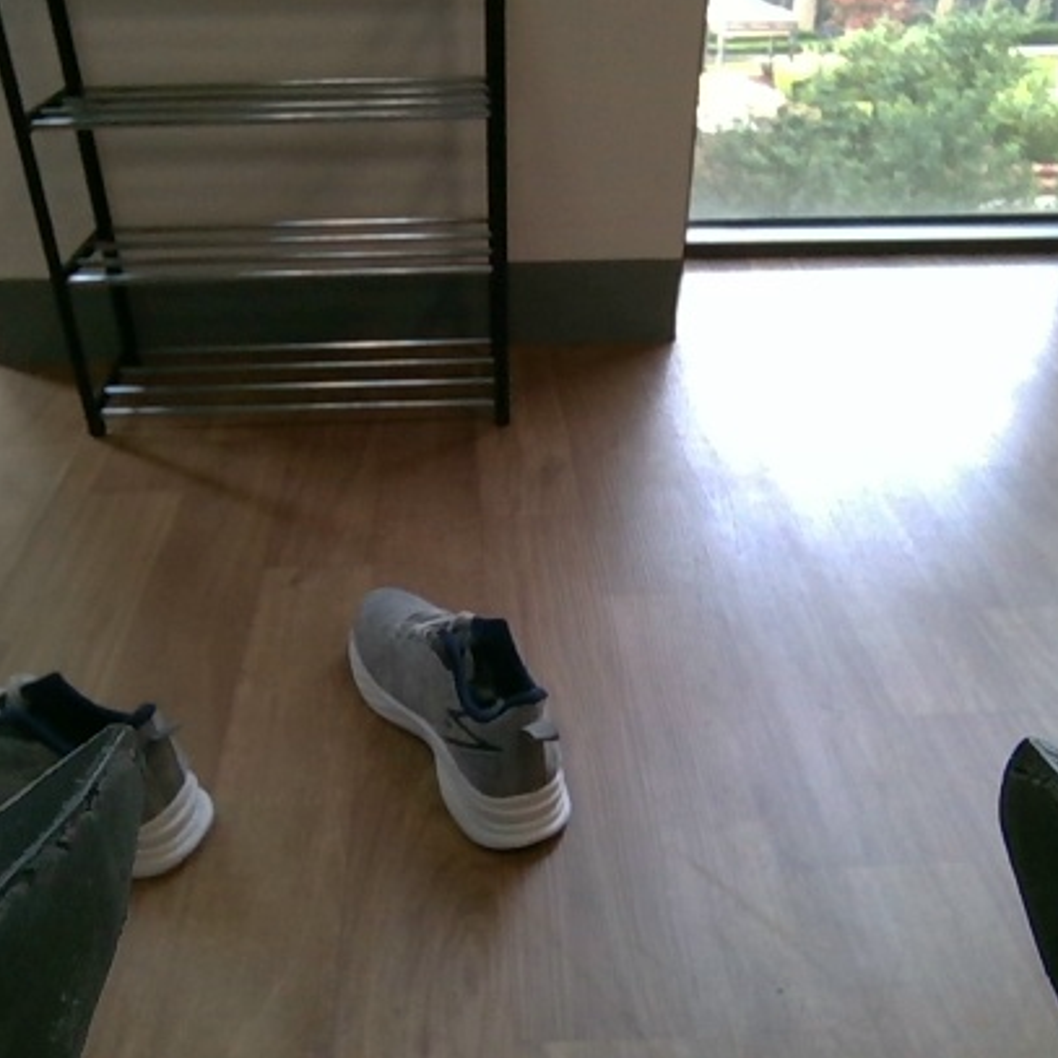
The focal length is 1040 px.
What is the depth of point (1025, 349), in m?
1.408
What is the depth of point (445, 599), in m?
0.945
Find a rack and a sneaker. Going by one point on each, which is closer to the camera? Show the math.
Rack: pixel (451, 370), depth ≈ 133.5 cm
Sneaker: pixel (445, 674), depth ≈ 70.1 cm
Depths: 70.1 < 133.5
Answer: sneaker
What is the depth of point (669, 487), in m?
1.111
